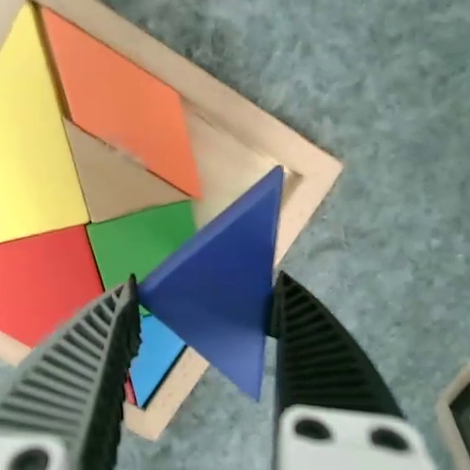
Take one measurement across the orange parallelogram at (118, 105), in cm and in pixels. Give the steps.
True size: about 2.2 cm
Opposite edges: (99, 136), (142, 69)
Size in pixels = sqrt((142 - 99)^2 + (136 - 69)^2) = 80 px
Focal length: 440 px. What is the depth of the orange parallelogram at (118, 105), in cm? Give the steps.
Distance = focal length * true size / size in pixels = 440 * 2.2 / 80 = 12.1 cm
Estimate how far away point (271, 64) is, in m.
0.129
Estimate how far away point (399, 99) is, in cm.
13.0
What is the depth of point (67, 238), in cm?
14.1
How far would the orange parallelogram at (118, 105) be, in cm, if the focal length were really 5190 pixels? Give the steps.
Distance = focal length * true size / size in pixels = 5190 * 2.2 / 80 = 142.7 cm
